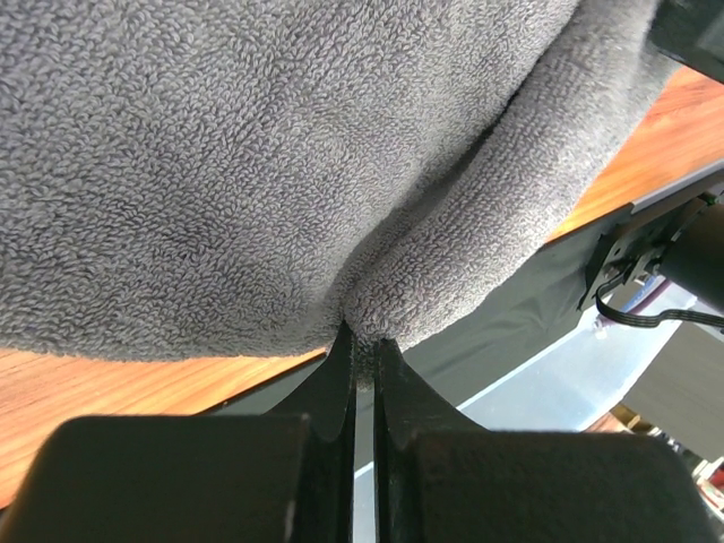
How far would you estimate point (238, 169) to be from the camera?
0.109 m

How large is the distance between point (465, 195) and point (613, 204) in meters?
0.161

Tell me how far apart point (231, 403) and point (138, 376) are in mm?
40

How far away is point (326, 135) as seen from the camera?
0.118 m

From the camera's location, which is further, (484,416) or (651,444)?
(484,416)

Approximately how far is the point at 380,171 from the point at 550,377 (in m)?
0.339

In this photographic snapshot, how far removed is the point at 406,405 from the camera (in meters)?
0.081

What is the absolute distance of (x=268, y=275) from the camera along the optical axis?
5.12 inches

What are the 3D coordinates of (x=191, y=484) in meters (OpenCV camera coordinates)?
(-0.012, 0.015, 0.031)

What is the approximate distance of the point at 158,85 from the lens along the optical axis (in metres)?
0.089

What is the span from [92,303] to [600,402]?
28.66 inches

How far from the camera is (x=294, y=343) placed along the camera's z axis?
14.8cm

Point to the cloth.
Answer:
(282, 170)

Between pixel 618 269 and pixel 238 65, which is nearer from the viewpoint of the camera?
pixel 238 65

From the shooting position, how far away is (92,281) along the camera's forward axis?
10.2 cm

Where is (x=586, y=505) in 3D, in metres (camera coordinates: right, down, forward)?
(0.015, 0.016, 0.030)

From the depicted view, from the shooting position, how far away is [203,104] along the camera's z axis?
0.096 meters

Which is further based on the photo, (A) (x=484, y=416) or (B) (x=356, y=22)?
(A) (x=484, y=416)
